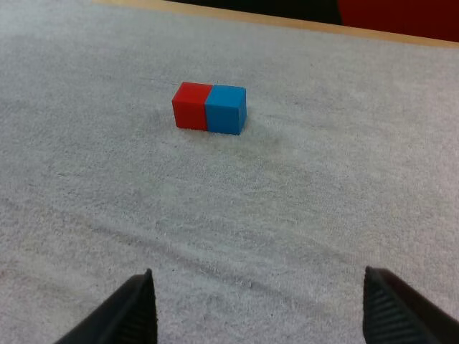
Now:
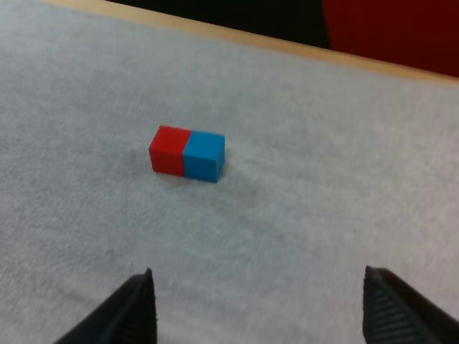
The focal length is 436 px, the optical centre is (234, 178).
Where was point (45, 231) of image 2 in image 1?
[73, 178]
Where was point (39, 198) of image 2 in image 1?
[67, 151]
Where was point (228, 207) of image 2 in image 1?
[252, 154]
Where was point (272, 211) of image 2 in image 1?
[296, 156]
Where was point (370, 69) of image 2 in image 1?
[387, 37]
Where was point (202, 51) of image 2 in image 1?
[221, 30]
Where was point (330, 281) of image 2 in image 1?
[359, 213]
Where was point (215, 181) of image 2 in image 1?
[237, 133]
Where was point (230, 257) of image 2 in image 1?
[256, 195]
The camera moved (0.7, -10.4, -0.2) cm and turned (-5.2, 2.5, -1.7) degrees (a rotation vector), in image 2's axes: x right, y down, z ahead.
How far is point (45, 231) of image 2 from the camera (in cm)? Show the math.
Same point in image 1: (73, 178)
Lens distortion: small
With the camera's turn undone = (73, 178) rotated by (5.2, -2.5, 1.7) degrees = (51, 133)
Shift in y = 133 - 231 = -98 px
Pixels from centre = 133 - 178 = -45 px
Depth = (focal length * move down - pixels from centre * move ahead) / shift = (436 * (-10.4) - (-45) * (-0.2)) / (-98) = (-4534.4 - 9) / (-98) = -4543.4 / (-98) = 46.4 cm
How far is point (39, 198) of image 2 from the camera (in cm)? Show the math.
Same point in image 1: (67, 151)
Lens distortion: small
With the camera's turn undone = (67, 151) rotated by (5.2, -2.5, 1.7) degrees = (44, 105)
Shift in y = 105 - 198 = -93 px
Pixels from centre = 105 - 178 = -73 px
Depth = (focal length * move down - pixels from centre * move ahead) / shift = (436 * (-10.4) - (-73) * (-0.2)) / (-93) = (-4534.4 - 14.6) / (-93) = -4549 / (-93) = 48.9 cm
